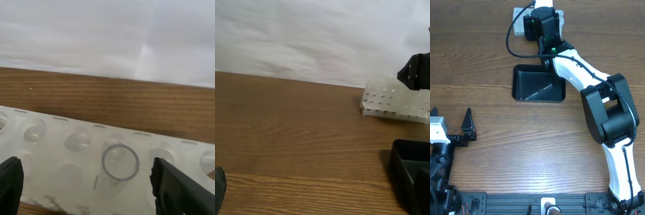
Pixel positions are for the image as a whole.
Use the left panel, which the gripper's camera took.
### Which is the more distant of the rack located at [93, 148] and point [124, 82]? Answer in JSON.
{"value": "point [124, 82]"}

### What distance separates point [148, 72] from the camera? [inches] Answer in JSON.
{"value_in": 11.1}

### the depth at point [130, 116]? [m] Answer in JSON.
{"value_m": 0.259}

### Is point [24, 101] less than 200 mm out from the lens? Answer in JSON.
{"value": false}

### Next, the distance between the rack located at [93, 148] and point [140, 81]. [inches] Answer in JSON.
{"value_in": 7.3}

